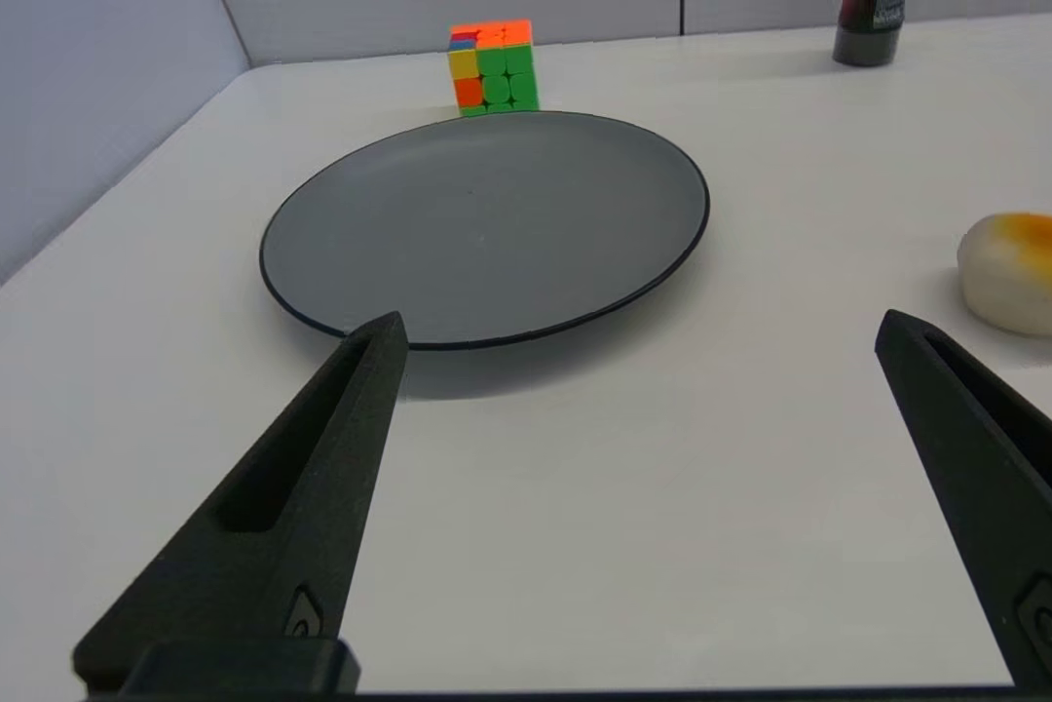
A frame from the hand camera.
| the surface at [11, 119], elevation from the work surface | 56 millimeters |
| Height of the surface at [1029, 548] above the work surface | 106 millimeters |
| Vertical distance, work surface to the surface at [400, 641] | 0 millimeters |
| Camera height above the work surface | 180 millimeters |
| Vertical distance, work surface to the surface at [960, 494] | 98 millimeters |
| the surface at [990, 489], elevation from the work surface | 105 millimeters |
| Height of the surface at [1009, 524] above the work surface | 105 millimeters |
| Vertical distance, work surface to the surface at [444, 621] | 0 millimeters |
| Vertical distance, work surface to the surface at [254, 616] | 120 millimeters |
